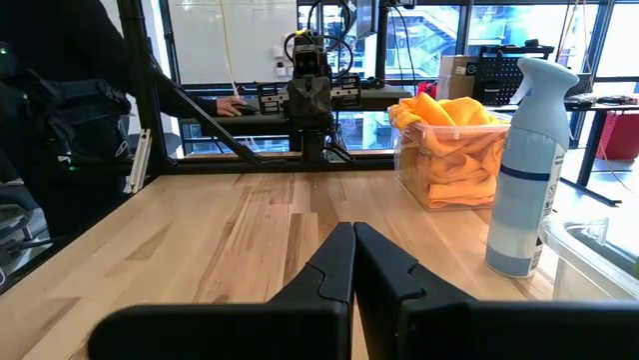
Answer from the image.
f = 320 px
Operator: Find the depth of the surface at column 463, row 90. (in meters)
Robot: About 2.369 meters
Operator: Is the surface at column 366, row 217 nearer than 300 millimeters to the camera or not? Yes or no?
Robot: No
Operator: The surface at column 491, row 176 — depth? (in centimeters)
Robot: About 56.3 centimeters
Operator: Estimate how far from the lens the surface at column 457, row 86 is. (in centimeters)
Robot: About 237.8 centimeters
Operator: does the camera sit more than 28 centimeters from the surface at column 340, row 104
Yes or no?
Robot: Yes
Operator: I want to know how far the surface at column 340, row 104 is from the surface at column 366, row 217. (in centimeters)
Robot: About 22.4 centimeters
